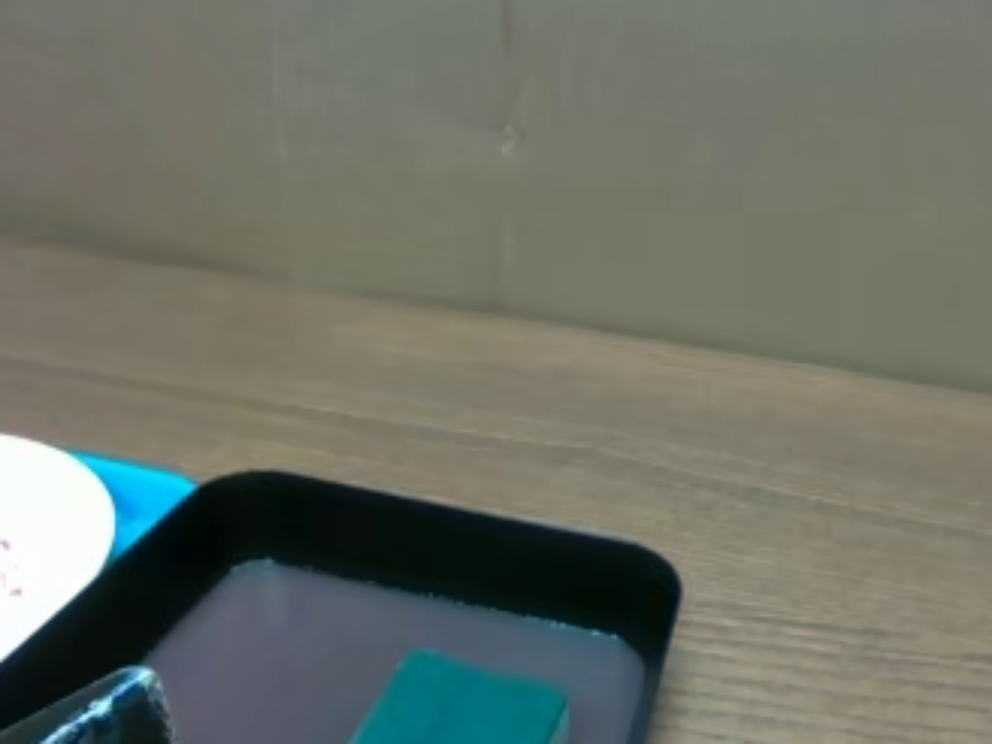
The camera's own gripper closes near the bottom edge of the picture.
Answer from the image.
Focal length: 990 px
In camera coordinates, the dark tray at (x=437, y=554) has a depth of 37.9 cm.
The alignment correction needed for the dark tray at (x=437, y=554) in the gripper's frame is 7.9 cm left and 15.3 cm down.
